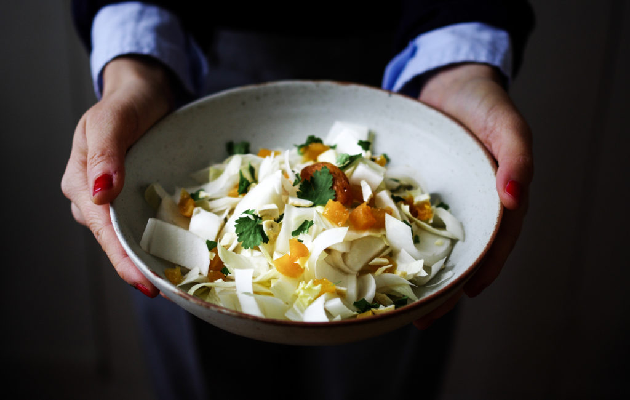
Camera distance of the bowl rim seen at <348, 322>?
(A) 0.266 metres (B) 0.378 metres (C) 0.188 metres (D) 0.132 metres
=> B
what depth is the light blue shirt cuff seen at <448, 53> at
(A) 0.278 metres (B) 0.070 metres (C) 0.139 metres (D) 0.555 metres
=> D
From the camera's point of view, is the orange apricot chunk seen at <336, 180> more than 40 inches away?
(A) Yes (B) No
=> B
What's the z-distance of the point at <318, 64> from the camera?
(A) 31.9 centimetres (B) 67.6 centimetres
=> B
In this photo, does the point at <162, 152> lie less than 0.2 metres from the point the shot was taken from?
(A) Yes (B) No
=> B
